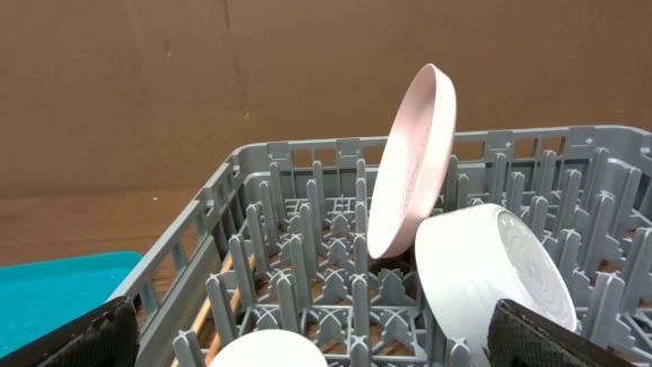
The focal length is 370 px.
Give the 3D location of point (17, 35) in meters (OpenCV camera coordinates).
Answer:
(-0.470, -0.226, 0.537)

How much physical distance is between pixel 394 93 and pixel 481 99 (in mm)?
133

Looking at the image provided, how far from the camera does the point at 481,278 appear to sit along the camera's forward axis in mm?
204

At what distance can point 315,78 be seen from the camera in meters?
0.559

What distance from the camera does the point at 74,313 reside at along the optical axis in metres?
0.367

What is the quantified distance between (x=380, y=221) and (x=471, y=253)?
0.173 metres

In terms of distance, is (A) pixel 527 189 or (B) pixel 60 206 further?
(B) pixel 60 206

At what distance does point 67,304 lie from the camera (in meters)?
0.380

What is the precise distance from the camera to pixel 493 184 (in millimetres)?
458

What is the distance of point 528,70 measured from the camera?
21.58 inches

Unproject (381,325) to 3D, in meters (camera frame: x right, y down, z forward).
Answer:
(0.046, 0.119, 0.308)

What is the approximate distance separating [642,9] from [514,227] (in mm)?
484

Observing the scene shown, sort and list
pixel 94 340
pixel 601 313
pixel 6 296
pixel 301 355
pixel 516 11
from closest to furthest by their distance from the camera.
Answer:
pixel 94 340
pixel 301 355
pixel 601 313
pixel 6 296
pixel 516 11

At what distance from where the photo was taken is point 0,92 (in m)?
0.576

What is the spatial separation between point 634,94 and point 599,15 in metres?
0.137

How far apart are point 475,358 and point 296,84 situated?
0.456m

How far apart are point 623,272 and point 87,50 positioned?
2.297ft

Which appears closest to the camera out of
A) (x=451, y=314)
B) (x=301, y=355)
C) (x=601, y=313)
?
(x=301, y=355)

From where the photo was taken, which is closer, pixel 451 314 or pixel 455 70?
pixel 451 314

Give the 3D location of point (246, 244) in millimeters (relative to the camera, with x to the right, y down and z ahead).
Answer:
(-87, 66, 401)

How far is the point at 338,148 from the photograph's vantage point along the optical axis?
1.594 feet

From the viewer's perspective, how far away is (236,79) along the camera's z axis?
56.1cm

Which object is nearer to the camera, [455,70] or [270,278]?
[270,278]
